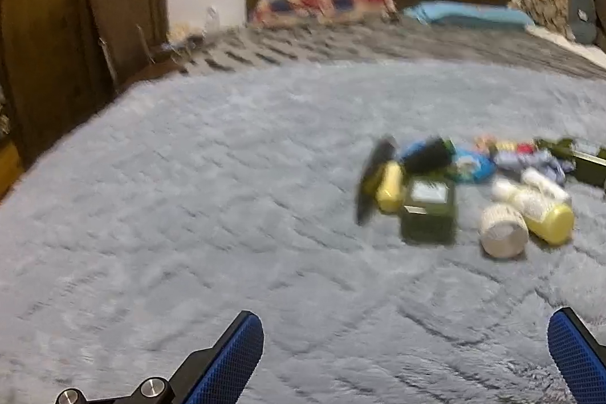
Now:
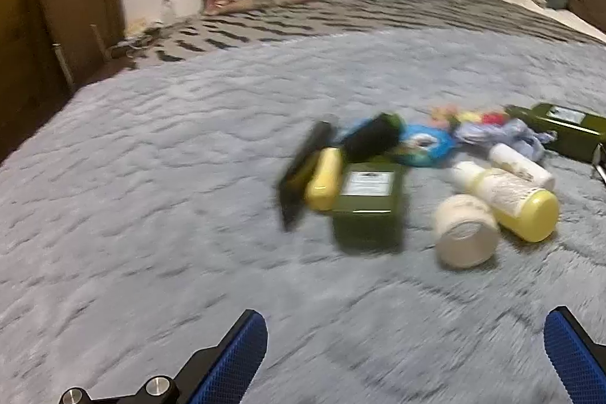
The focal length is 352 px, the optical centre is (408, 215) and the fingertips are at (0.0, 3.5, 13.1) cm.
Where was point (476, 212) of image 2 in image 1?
[512, 217]
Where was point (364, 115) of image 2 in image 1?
[417, 138]
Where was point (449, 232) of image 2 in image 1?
[491, 231]
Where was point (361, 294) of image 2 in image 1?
[423, 272]
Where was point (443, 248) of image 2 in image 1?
[486, 243]
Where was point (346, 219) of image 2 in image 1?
[413, 217]
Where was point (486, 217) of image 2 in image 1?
[519, 221]
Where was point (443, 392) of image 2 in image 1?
[484, 343]
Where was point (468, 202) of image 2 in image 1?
[506, 209]
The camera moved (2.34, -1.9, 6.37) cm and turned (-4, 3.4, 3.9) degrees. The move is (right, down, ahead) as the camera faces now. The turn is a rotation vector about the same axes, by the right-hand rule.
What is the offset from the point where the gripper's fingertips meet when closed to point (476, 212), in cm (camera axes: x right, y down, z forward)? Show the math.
Same point in image 1: (512, 217)
Lens distortion: small
With the camera's turn undone = (512, 217) rotated by (4, -3.4, -3.9) degrees = (489, 186)
Parallax in y = 186 - 212 = -26 px
Pixels from centre = 186 - 215 = -29 px
Depth = (focal length * move down - pixels from centre * move ahead) / parallax = (352 * (-1.9) - (-29) * 6.37) / (-26) = (-668.8 - (-184.73)) / (-26) = -484.07 / (-26) = 18.6 cm
Right of the camera = (x - centre x) * depth / focal length = (476 - 408) * 18.6 / 352 = 3.6 cm
Down from the camera = (y - centre y) * depth / focal length = (212 - 215) * 18.6 / 352 = -0.2 cm
From the fingertips = (right, down, depth) - fingertips = (3.6, -0.2, 18.6) - (0.0, 3.5, 13.1) = (3.6, -3.7, 5.5) cm
Between the fingers? no
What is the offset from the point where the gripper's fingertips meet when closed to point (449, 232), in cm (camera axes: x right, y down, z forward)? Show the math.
Same point in image 1: (491, 231)
Lens distortion: small
With the camera's turn undone = (491, 231) rotated by (4, -3.4, -3.9) degrees = (469, 201)
Parallax in y = 201 - 232 = -31 px
Pixels from centre = 201 - 215 = -14 px
Depth = (focal length * move down - pixels from centre * move ahead) / parallax = (352 * (-1.9) - (-14) * 6.37) / (-31) = (-668.8 - (-89.18)) / (-31) = -579.62 / (-31) = 18.7 cm
Right of the camera = (x - centre x) * depth / focal length = (449 - 408) * 18.7 / 352 = 2.2 cm
Down from the camera = (y - centre y) * depth / focal length = (232 - 215) * 18.7 / 352 = 0.9 cm
From the fingertips = (right, down, depth) - fingertips = (2.2, 0.9, 18.7) - (0.0, 3.5, 13.1) = (2.2, -2.6, 5.6) cm
Between the fingers? no
